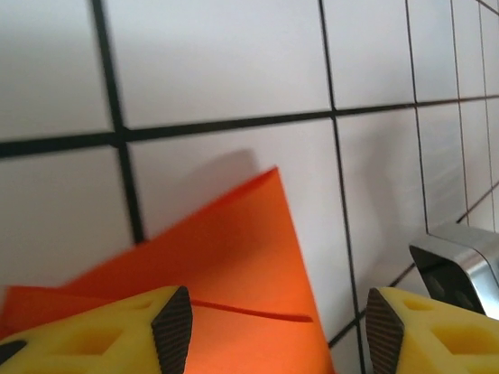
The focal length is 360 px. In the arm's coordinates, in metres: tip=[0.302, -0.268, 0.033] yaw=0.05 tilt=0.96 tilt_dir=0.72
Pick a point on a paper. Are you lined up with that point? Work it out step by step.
Paper: at (229, 261)
Spot straight below the gripper: (221, 288)
Gap right in the picture ≈ 0.003 m
Gap up in the picture ≈ 0.008 m
Picture right, in the arm's axes = (cos(yaw), sin(yaw)) = (cos(0.05), sin(0.05)) = (0.999, 0.050)
Picture up, in the arm's axes = (-sin(yaw), cos(yaw)) = (-0.050, 0.999)
Move = gap right × picture right + gap up × picture up = 0.003 × (0.999, 0.050) + 0.008 × (-0.050, 0.999) = (0.003, 0.008) m
Target = tip + move = (0.302, -0.268) + (0.003, 0.008) = (0.305, -0.260) m
Length of the move = √(0.003² + 0.008²) = 0.009 m
Lined up (within 0.02 m)? 0.009 < 0.02, so yes
